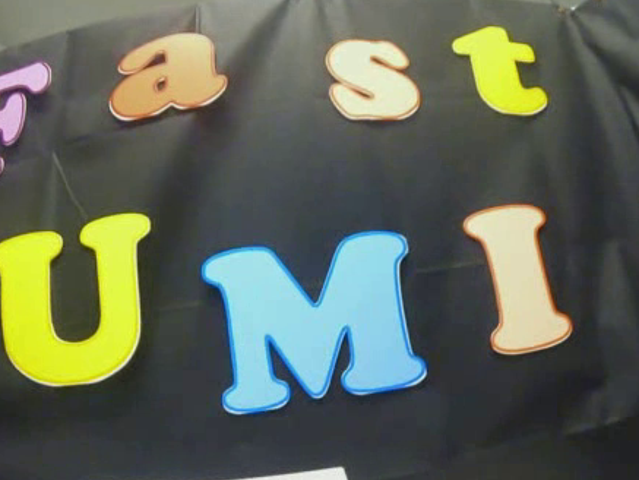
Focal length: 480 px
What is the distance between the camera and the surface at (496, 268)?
32.5 inches
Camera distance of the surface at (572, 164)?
35.1 inches
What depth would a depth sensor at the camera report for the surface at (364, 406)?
29.4 inches
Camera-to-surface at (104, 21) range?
34.9 inches
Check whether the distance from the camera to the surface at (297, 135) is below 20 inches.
no
